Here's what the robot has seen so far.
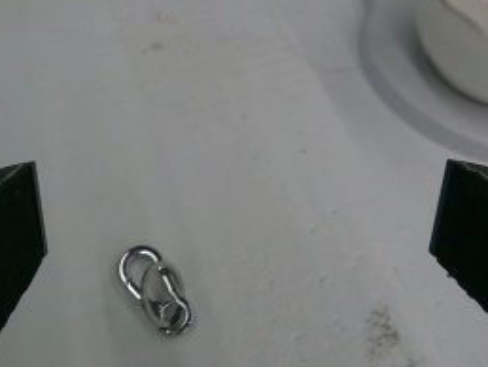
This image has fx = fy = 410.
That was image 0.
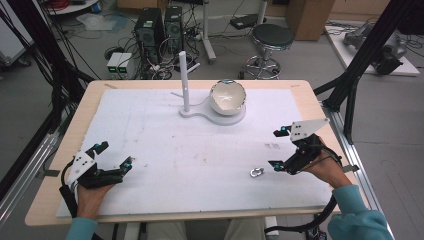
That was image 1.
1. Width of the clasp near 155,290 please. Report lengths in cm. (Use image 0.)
2.2cm
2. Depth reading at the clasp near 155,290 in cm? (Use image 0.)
20.6cm
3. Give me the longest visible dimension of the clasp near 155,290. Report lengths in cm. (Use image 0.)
4.9cm
